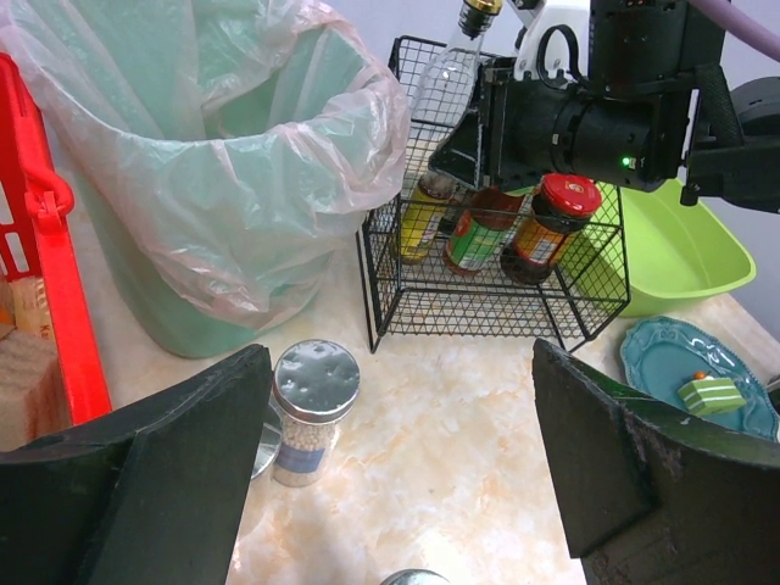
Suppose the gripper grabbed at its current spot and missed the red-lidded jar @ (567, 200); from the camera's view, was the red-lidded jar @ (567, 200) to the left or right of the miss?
Right.
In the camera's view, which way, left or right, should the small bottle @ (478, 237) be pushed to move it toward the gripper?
Left.
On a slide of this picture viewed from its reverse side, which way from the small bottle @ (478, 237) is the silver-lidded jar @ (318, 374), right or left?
Right.
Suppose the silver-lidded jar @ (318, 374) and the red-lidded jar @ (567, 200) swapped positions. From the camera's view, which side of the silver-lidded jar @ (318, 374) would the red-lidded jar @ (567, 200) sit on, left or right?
Left.
